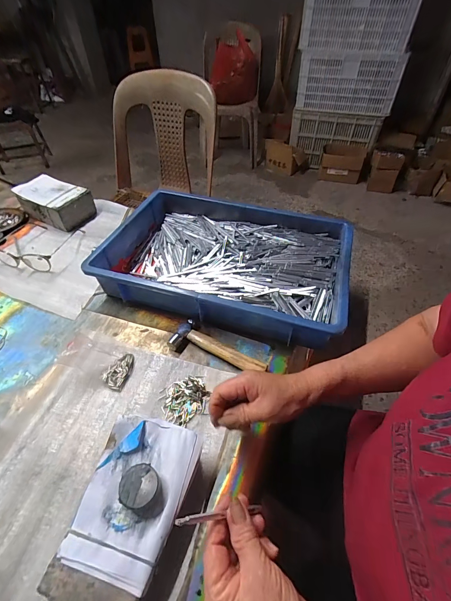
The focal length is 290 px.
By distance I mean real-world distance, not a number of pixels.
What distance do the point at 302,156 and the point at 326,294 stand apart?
1.586m

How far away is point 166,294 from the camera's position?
1.511 feet

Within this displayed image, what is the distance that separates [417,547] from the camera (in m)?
0.207

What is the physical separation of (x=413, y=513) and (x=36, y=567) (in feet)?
1.142

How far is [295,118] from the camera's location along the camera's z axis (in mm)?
1592

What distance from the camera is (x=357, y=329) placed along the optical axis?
110.6 cm

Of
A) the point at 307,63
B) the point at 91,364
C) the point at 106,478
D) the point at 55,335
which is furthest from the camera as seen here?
the point at 307,63

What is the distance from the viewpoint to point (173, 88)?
82.8 centimetres

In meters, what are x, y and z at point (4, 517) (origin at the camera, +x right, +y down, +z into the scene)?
(-0.233, 0.229, 0.316)

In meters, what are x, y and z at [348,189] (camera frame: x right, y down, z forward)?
(0.699, -0.629, 1.644)

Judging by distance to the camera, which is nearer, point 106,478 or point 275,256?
point 106,478

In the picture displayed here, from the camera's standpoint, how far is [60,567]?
26.8 centimetres

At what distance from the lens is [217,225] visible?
24.62 inches

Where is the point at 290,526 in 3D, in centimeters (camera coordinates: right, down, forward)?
(9.5, 33.2, 44.0)

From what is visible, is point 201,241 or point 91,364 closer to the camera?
point 91,364

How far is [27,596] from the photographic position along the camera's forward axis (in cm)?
28.1

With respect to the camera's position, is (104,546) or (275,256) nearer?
(104,546)

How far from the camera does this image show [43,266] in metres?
0.575

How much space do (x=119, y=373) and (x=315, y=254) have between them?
39.0 centimetres

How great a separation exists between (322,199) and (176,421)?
4.992ft

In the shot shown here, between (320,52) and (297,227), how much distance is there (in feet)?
3.886

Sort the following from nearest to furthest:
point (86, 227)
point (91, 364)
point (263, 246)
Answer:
point (91, 364) < point (263, 246) < point (86, 227)

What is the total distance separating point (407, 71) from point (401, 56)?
9.6 cm
